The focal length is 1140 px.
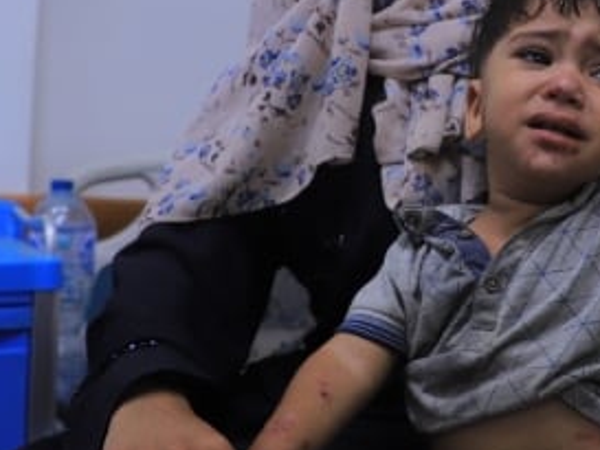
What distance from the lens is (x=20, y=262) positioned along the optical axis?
1.37m

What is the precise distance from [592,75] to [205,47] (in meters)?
1.43

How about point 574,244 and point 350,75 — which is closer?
point 574,244

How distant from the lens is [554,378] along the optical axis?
0.88m

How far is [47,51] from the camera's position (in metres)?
2.17

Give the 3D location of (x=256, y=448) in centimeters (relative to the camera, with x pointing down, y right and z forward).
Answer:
(17, -3, 87)

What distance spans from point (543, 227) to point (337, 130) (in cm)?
27

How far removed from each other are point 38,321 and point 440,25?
61cm

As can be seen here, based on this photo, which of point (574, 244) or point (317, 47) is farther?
point (317, 47)

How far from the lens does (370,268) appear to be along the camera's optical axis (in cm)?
114

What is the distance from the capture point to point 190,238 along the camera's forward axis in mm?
1127

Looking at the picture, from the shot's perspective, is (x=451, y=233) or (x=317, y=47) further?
(x=317, y=47)

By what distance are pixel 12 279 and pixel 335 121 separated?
447 mm

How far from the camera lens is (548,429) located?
887 mm

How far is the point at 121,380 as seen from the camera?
0.92 meters

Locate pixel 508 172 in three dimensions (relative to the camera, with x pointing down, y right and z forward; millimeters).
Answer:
(-46, 183, 992)

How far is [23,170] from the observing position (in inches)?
82.5

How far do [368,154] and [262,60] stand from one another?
0.16 meters

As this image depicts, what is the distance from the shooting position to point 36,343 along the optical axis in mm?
1416

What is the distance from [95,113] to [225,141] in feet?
3.59

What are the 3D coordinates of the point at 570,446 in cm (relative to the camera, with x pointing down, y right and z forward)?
(17, 21, 88)
